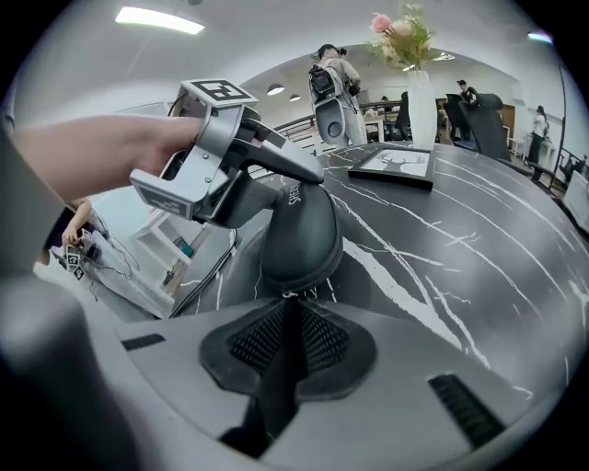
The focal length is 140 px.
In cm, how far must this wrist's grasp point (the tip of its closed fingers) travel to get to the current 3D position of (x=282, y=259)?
3.1

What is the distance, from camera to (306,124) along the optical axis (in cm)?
260.3

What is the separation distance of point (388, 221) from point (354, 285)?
0.299 ft

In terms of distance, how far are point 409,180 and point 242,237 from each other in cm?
28.5

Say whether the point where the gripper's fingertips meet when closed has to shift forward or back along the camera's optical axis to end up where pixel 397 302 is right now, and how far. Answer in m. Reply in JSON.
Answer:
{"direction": "back", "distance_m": 0.022}

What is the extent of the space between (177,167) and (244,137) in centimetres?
6.9

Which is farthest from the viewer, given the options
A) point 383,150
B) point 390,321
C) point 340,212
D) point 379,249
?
point 383,150

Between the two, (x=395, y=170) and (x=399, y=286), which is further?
(x=395, y=170)

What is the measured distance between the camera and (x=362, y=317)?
0.068 m

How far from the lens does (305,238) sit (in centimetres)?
10.4

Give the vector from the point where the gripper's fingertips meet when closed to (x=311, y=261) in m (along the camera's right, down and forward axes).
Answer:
(0.021, -0.030, -0.005)

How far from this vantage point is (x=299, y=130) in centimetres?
273.3

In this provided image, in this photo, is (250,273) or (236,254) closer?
(250,273)

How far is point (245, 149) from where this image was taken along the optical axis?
11.9 cm

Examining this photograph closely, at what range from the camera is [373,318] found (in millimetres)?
65

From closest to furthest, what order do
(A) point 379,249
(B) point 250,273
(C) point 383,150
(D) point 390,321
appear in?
(D) point 390,321 < (A) point 379,249 < (B) point 250,273 < (C) point 383,150

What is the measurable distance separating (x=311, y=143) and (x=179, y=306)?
3.515m

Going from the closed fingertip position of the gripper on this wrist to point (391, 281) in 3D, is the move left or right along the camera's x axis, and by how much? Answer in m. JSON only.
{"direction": "right", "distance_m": 0.089}

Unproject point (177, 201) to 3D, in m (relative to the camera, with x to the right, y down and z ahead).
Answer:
(-0.089, -0.022, 0.087)

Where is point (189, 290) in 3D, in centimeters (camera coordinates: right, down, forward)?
(-15.1, 8.7, 16.4)

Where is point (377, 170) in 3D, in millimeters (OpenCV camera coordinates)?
(153, -108, 216)

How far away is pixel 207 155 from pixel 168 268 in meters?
2.131

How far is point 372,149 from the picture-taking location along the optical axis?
1.195 ft

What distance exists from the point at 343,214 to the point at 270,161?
0.378 ft

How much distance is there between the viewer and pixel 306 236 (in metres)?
0.104

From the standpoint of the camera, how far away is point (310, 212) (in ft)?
0.375

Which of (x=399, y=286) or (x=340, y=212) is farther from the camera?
(x=340, y=212)
